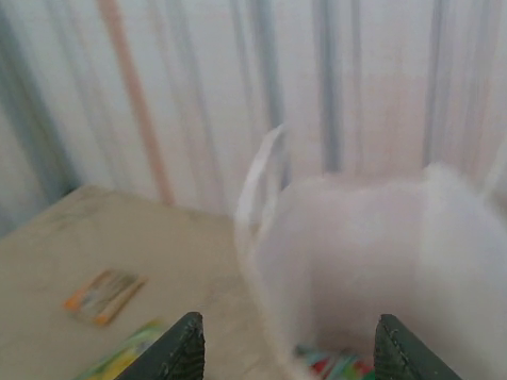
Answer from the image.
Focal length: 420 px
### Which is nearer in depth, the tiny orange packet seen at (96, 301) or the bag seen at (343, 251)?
the bag

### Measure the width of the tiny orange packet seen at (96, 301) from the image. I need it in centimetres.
9.1 cm

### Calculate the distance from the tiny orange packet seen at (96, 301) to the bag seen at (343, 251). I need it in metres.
0.399 m

